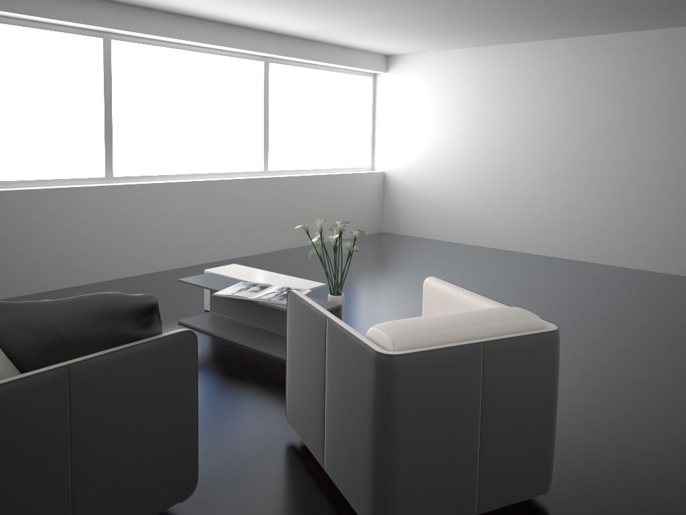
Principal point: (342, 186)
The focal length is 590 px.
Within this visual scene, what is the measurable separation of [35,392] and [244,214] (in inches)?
193

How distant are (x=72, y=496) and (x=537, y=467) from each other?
1.54m

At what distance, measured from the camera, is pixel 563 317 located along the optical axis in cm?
449

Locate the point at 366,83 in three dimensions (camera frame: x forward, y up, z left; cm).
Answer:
(856, 150, -34)

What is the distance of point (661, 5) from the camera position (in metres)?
5.01

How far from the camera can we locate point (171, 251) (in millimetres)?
5859

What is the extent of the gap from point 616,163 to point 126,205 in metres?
5.06

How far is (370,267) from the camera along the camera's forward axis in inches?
242

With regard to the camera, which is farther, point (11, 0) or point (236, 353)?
point (11, 0)

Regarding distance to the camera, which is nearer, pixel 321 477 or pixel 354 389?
pixel 354 389

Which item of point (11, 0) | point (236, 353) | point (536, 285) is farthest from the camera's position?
point (536, 285)

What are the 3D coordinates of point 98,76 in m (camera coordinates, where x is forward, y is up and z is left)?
(5.49, 1.02, 2.27)

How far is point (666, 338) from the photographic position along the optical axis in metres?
4.04

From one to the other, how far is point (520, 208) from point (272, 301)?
4.35 metres

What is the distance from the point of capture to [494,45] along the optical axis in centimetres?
722

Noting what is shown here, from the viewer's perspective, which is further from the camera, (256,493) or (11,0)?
(11,0)

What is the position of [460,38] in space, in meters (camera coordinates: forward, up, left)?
(6.80, 1.70, -1.35)

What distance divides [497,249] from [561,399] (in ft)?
14.2

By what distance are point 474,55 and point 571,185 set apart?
2.01m

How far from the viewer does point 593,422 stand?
111 inches

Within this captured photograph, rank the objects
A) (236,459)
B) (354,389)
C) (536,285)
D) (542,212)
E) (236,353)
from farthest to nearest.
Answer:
(542,212)
(536,285)
(236,353)
(236,459)
(354,389)

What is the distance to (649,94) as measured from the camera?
6115mm

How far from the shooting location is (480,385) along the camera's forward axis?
1.98 m
